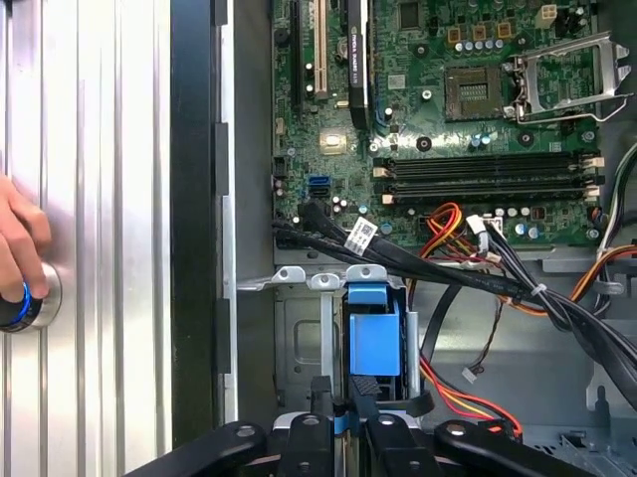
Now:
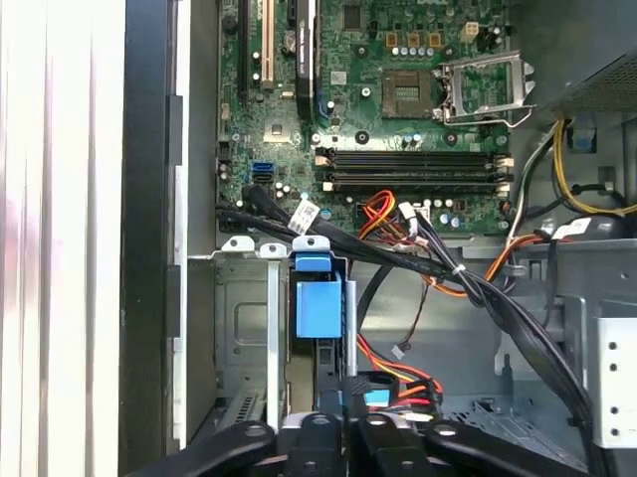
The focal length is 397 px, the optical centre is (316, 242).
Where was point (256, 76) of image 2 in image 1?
[309, 87]
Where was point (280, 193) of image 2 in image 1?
[337, 207]
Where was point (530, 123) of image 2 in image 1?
[625, 115]
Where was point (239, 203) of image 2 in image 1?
[295, 219]
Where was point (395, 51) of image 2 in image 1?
[459, 46]
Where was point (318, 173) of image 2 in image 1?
[376, 185]
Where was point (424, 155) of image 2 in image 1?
[495, 159]
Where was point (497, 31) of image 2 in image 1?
[580, 11]
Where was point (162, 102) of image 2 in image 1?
[207, 132]
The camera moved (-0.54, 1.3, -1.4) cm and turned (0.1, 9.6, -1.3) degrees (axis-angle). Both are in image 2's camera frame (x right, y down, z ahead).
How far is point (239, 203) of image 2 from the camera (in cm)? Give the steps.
Same point in image 1: (295, 219)
Lens distortion: small
Without the rotation = (295, 219) rotated by (-0.1, -9.6, 1.3) degrees = (228, 218)
Disparity in y = 218 − 203 = 15 px
Pixels from centre = 218 − 242 = -24 px
Depth = (focal length × move down − pixels from centre × move ahead) / disparity = (397 × 1.3 − (-24) × (-1.4)) / 15 = (516.1 − 33.6) / 15 = 482.5 / 15 = 32.2 cm
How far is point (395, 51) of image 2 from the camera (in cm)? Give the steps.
Same point in image 1: (459, 46)
Lens distortion: small
Without the rotation = (459, 46) rotated by (-0.1, -9.6, 1.3) degrees = (392, 58)
Disparity in y = 58 − 51 = 7 px, too small to triangulate
Depth by eye ≈ 33.0 cm
